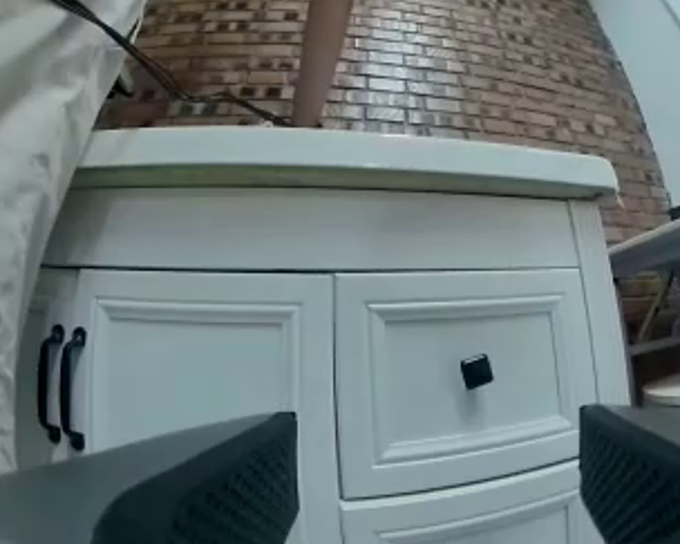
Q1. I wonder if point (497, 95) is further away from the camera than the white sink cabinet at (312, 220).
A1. Yes

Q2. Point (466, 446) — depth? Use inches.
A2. Somewhere near 12.1 inches.

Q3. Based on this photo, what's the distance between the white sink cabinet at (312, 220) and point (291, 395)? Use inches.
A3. About 7.0 inches apart.

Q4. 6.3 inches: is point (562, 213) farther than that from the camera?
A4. Yes

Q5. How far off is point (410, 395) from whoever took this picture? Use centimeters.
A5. It's 32.4 centimeters away.

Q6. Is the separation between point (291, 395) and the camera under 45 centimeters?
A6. Yes

